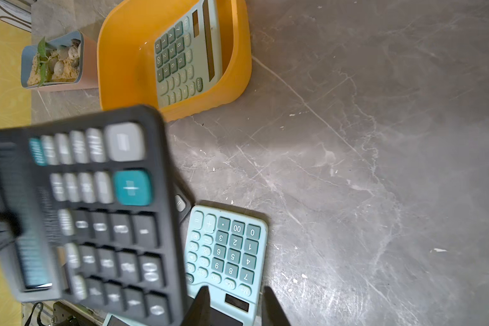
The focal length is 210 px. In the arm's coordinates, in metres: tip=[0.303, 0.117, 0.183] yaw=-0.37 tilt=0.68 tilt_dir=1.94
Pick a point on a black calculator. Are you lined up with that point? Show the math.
Black calculator: at (77, 175)
Going straight down, the gripper lands at: (305, 225)
Offset right in the picture ≈ -0.095 m
Offset up in the picture ≈ 0.051 m
Picture right, in the arm's axes = (cos(yaw), sin(yaw)) = (cos(-0.37), sin(-0.37)) = (0.932, -0.362)
Picture up, in the arm's axes = (-sin(yaw), cos(yaw)) = (0.362, 0.932)
Move = offset right × picture right + offset up × picture up = -0.095 × (0.932, -0.362) + 0.051 × (0.362, 0.932) = (-0.070, 0.082) m
Goal = tip + move = (0.303, 0.117) + (-0.070, 0.082) = (0.233, 0.199) m
Length of the move = √((-0.070)² + 0.082²) = 0.108 m
Lined up (within 0.02 m)? 0.108 ≥ 0.02, so no
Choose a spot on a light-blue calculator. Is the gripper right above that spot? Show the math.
Light-blue calculator: at (226, 243)
Going straight down, the gripper lands at: (305, 225)
Offset right in the picture ≈ -0.098 m
Offset up in the picture ≈ -0.029 m
Picture right, in the arm's axes = (cos(yaw), sin(yaw)) = (cos(-0.37), sin(-0.37)) = (0.932, -0.362)
Picture up, in the arm's axes = (-sin(yaw), cos(yaw)) = (0.362, 0.932)
Move = offset right × picture right + offset up × picture up = -0.098 × (0.932, -0.362) + (-0.029) × (0.362, 0.932) = (-0.102, 0.008) m
Goal = tip + move = (0.303, 0.117) + (-0.102, 0.008) = (0.201, 0.125) m
Length of the move = √((-0.102)² + 0.008²) = 0.102 m
Lined up (within 0.02 m)? 0.102 ≥ 0.02, so no
